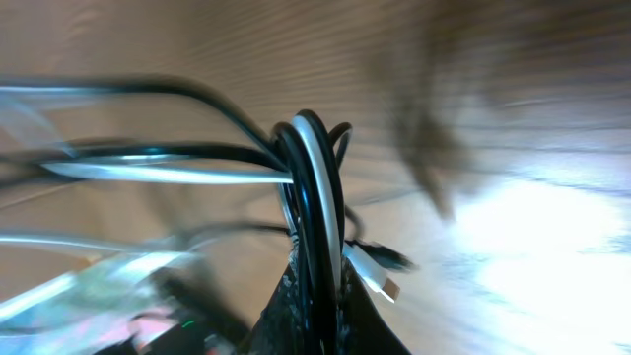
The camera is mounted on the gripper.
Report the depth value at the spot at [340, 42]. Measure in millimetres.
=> Estimated at 160 millimetres.
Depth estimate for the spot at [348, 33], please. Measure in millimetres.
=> Maybe 155 millimetres.
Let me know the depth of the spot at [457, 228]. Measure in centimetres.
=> It's roughly 15.2 centimetres from the lens.
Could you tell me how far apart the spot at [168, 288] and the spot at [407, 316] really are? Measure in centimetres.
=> 44.1 centimetres or so.
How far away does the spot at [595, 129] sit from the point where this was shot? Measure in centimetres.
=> Somewhere near 10.6 centimetres.
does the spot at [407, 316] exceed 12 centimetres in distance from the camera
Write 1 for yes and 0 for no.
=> 1
